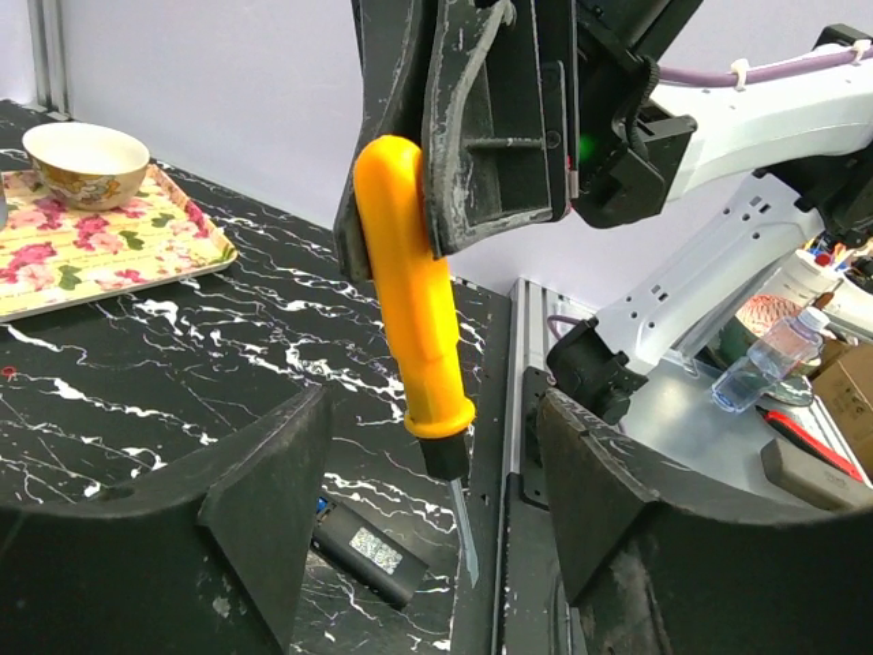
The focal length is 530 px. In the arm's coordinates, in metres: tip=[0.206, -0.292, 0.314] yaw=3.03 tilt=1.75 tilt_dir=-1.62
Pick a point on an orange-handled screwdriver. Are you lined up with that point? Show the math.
Orange-handled screwdriver: at (413, 283)
Going straight down, the gripper lands at: (431, 401)
Error right in the picture ≈ -0.017 m
Error up in the picture ≈ 0.000 m
Picture right, in the arm's axes = (cos(yaw), sin(yaw)) = (cos(3.03), sin(3.03)) = (-0.994, 0.111)
Picture up, in the arm's axes = (-sin(yaw), cos(yaw)) = (-0.111, -0.994)
Move = error right × picture right + error up × picture up = -0.017 × (-0.994, 0.111) + 0.000 × (-0.111, -0.994) = (0.017, -0.002) m
Target = tip + move = (0.206, -0.292) + (0.017, -0.002) = (0.223, -0.294) m
Length of the move = √(0.017² + (-0.002)²) = 0.017 m
Lined up (within 0.02 m)? 0.017 < 0.02, so yes
